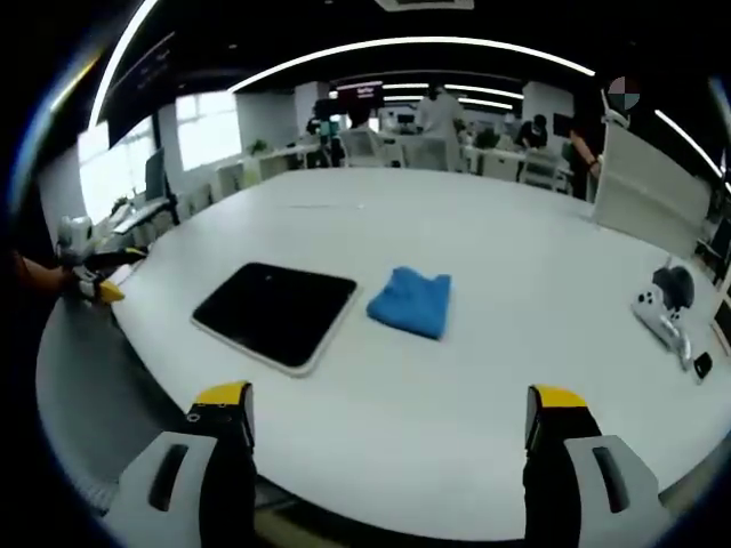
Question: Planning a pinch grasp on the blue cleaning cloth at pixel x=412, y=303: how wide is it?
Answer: 9 cm

